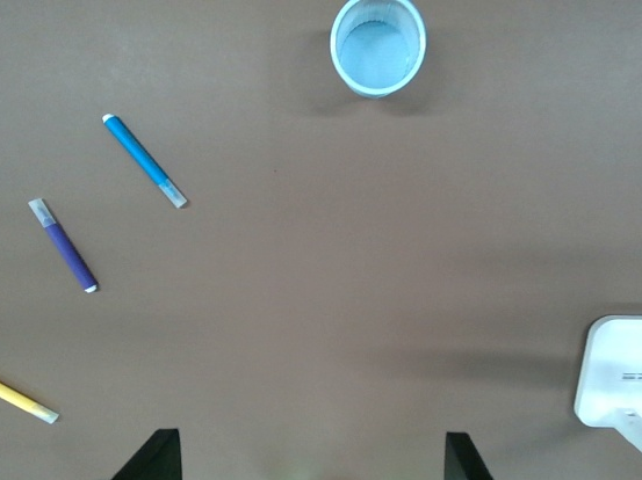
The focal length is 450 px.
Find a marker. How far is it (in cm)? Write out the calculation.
Pixel: (110, 121)
Opposite edges: (106, 114), (182, 205)
Span in the image = sqrt((182 - 106)**2 + (205 - 114)**2) = 119 px
True span ~ 13.5 cm
Distance from the camera = focal length * true span / span in the image = 450 * 13.5 / 119 = 51.1 cm
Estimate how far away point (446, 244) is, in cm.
57.6
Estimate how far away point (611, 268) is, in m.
0.583
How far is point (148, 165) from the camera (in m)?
0.541
